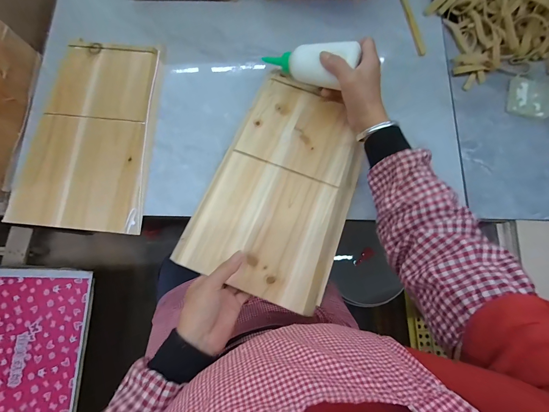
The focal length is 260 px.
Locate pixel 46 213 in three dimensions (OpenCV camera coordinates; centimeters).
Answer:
(-38.0, 1.2, 44.0)

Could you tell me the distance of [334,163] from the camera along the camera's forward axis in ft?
1.43

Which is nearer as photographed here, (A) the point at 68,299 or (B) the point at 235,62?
(B) the point at 235,62

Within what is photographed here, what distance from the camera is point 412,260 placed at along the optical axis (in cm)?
31.1

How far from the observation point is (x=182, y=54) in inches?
20.64

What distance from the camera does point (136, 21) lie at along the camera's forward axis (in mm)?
541

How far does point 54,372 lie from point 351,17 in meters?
1.08

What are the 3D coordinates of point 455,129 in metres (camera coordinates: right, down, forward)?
(0.335, -0.141, 0.488)

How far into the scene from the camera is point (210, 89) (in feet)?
1.65

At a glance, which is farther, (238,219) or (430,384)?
(238,219)

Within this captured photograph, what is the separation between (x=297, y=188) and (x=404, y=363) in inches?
10.64

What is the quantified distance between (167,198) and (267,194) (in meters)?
0.18

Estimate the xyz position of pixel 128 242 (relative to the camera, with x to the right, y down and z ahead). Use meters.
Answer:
(-0.646, 0.161, 1.164)

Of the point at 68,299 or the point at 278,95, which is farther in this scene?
the point at 68,299

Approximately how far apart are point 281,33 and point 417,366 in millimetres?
582

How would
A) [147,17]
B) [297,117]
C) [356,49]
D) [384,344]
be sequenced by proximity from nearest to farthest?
[384,344] < [356,49] < [297,117] < [147,17]

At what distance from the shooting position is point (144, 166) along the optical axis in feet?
1.53

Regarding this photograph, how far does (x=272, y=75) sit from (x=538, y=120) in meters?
0.50

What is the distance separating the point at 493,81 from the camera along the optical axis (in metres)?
0.50

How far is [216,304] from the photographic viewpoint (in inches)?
12.84

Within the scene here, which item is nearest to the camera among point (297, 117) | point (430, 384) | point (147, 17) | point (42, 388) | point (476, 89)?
point (430, 384)

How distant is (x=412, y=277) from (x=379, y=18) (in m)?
0.53

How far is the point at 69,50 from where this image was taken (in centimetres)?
51.4
